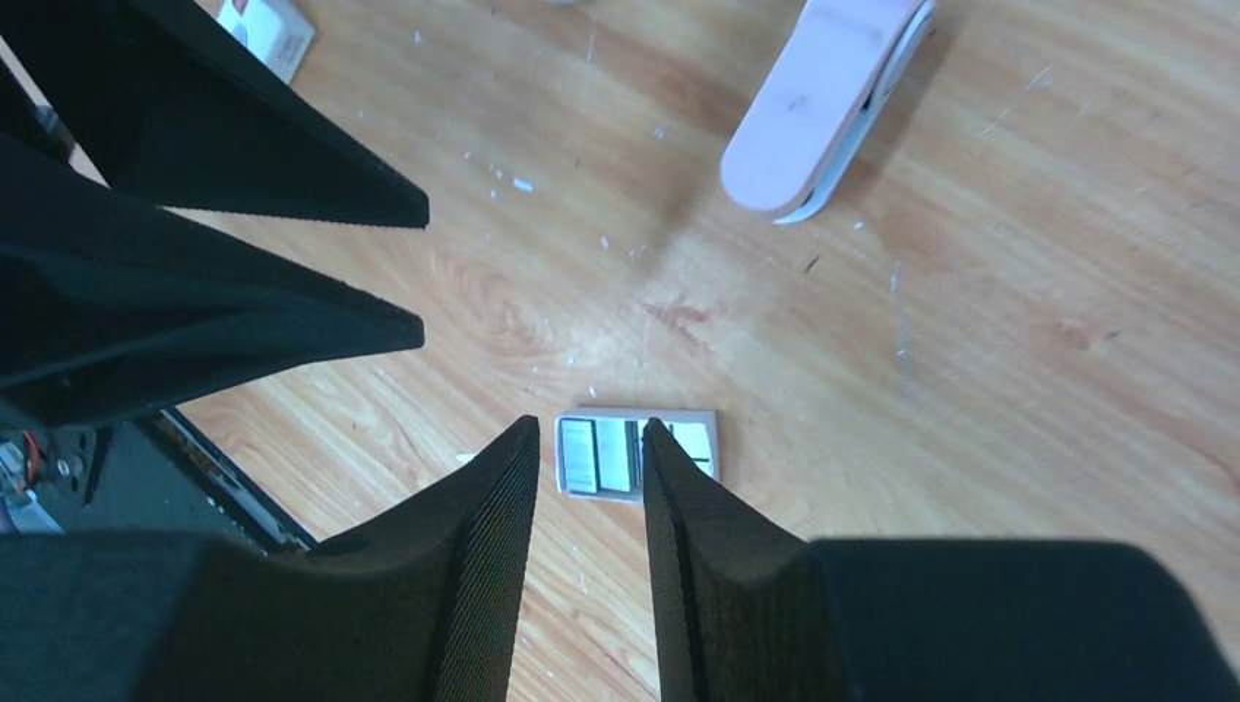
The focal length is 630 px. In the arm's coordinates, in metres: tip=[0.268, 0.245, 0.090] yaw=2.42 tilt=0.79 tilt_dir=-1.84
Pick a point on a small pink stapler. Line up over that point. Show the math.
Small pink stapler: at (854, 40)
Spot straight below the gripper: (684, 371)
Offset right in the picture ~ 0.052 m
Offset up in the picture ~ 0.091 m
Picture right, in the arm's axes = (cos(yaw), sin(yaw)) = (cos(2.42), sin(2.42)) = (-0.751, 0.661)
Picture up, in the arm's axes = (-sin(yaw), cos(yaw)) = (-0.661, -0.751)
Move = offset right * picture right + offset up * picture up = 0.052 * (-0.751, 0.661) + 0.091 * (-0.661, -0.751) = (-0.099, -0.034) m
Target = tip + move = (0.268, 0.245) + (-0.099, -0.034) = (0.169, 0.211) m
Distance to move = sqrt((-0.099)**2 + (-0.034)**2) = 0.105 m
Already lined up (within 0.02 m)? 0.105 >= 0.02, so no
